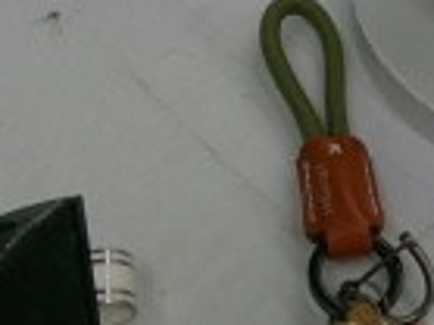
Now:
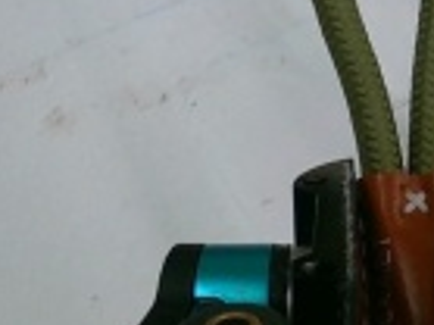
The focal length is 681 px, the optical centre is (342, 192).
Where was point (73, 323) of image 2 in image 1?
out of view
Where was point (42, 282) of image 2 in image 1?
out of view
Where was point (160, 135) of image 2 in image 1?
out of view
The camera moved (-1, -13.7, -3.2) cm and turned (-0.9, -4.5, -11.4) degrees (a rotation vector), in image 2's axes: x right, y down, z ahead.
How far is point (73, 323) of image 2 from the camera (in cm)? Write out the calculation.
Match in image 1: out of view, so can't triangulate
Depth ≈ 29.1 cm
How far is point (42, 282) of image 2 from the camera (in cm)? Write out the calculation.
Match in image 1: out of view, so can't triangulate
Depth ≈ 30.1 cm
